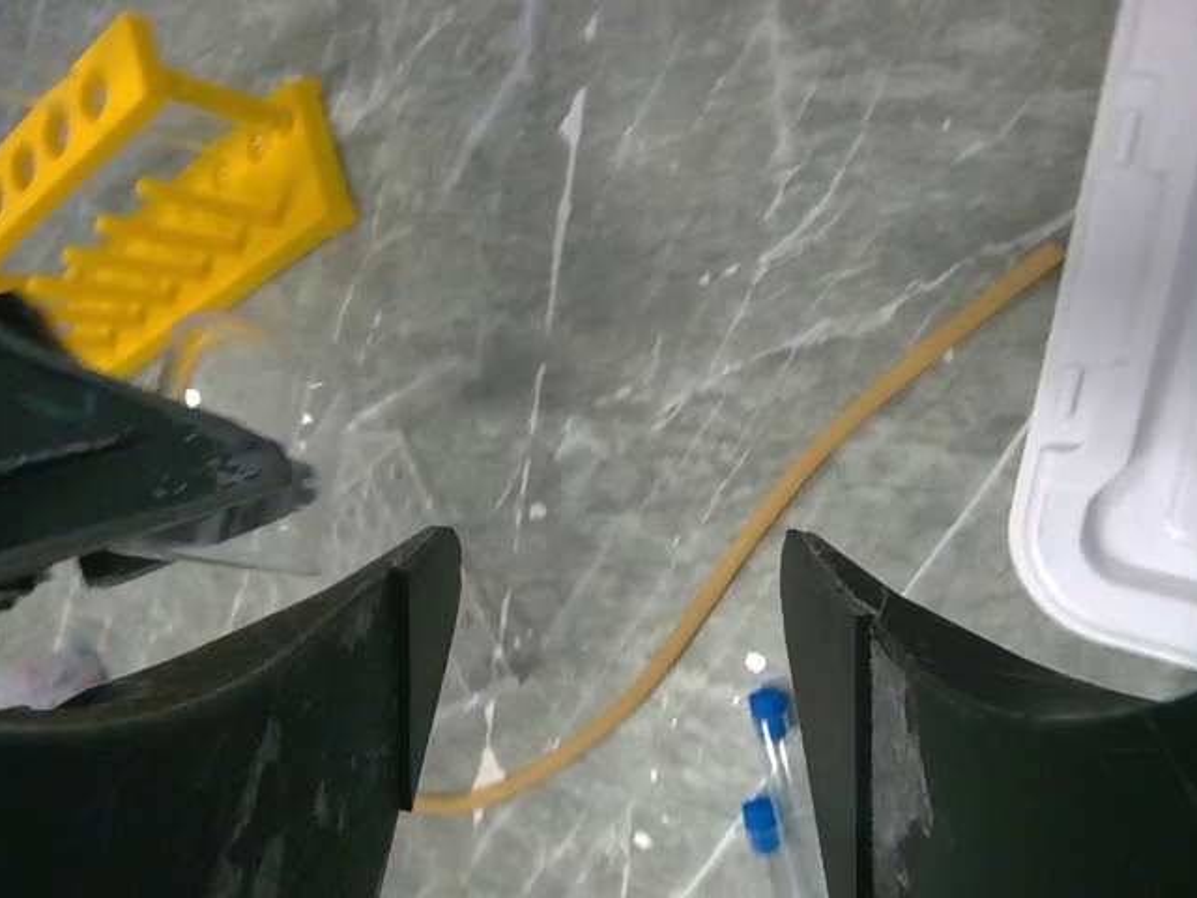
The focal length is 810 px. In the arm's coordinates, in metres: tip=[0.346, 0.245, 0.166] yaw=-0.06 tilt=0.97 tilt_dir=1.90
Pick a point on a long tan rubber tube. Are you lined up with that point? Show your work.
Long tan rubber tube: at (451, 803)
Spot straight below the gripper: (850, 496)
Offset right in the image ≈ -0.187 m
Offset up in the image ≈ -0.151 m
Image right, in the arm's axes = (cos(yaw), sin(yaw)) = (cos(-0.06), sin(-0.06)) = (0.998, -0.060)
Image up, in the arm's axes = (-sin(yaw), cos(yaw)) = (0.060, 0.998)
Move = offset right × image right + offset up × image up = -0.187 × (0.998, -0.060) + (-0.151) × (0.060, 0.998) = (-0.196, -0.139) m
New position = tip + move = (0.346, 0.245) + (-0.196, -0.139) = (0.150, 0.106) m
Length of the move = √((-0.196)² + (-0.139)²) = 0.240 m
Lined up (within 0.02 m)? 0.240 ≥ 0.02, so no
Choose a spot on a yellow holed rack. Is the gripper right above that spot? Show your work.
Yellow holed rack: at (182, 242)
Spot straight below the gripper: (850, 496)
Offset right in the image ≈ -0.314 m
Offset up in the image ≈ 0.115 m
Image right, in the arm's axes = (cos(yaw), sin(yaw)) = (cos(-0.06), sin(-0.06)) = (0.998, -0.060)
Image up, in the arm's axes = (-sin(yaw), cos(yaw)) = (0.060, 0.998)
Move = offset right × image right + offset up × image up = -0.314 × (0.998, -0.060) + 0.115 × (0.060, 0.998) = (-0.306, 0.134) m
New position = tip + move = (0.346, 0.245) + (-0.306, 0.134) = (0.040, 0.379) m
Length of the move = √((-0.306)² + 0.134²) = 0.334 m
Lined up (within 0.02 m)? 0.334 ≥ 0.02, so no
